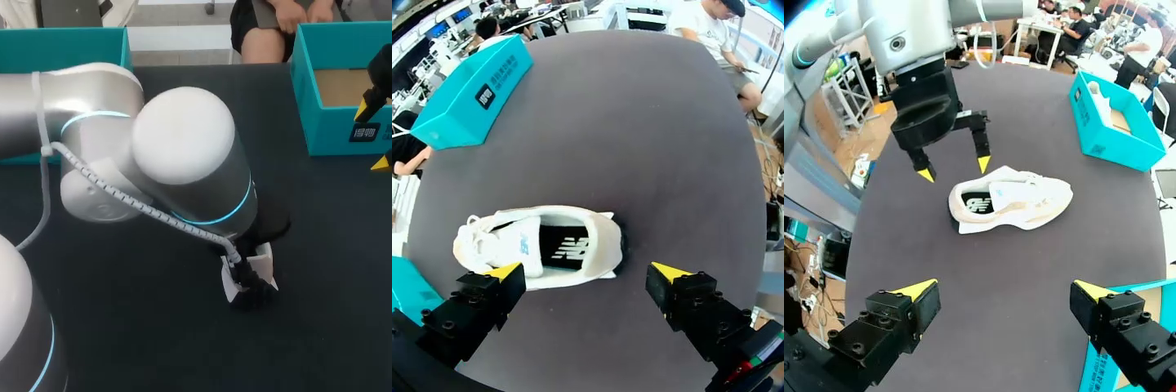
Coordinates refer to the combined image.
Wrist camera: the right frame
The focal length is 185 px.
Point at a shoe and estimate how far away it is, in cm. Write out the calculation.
Position in the image: (1015, 201)
Edge pixels: (1008, 166), (1012, 225)
Size in the image = √((1012 - 1008)² + (225 - 166)²) = 59 px
Actual size ≈ 12.6 cm
Depth = focal length × actual size / size in the image = 185 × 12.6 / 59 = 39.5 cm
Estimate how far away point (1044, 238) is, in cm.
43.3
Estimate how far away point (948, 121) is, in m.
0.162
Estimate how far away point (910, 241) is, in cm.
39.5
